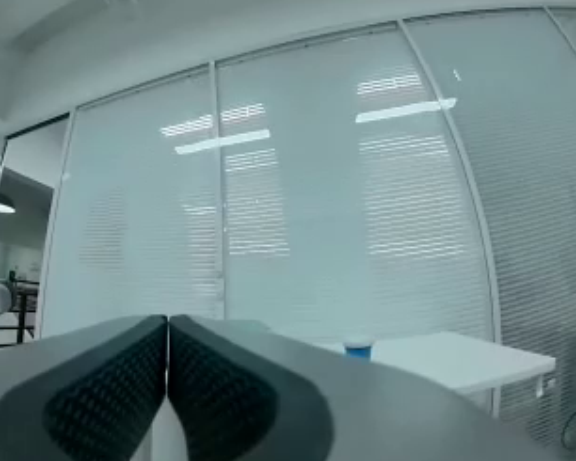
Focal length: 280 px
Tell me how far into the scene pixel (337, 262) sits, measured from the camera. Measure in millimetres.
1226 millimetres
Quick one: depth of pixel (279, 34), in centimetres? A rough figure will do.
144 centimetres
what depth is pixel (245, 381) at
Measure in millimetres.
79 millimetres
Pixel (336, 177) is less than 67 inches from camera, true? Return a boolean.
True
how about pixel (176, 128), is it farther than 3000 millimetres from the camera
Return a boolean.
False
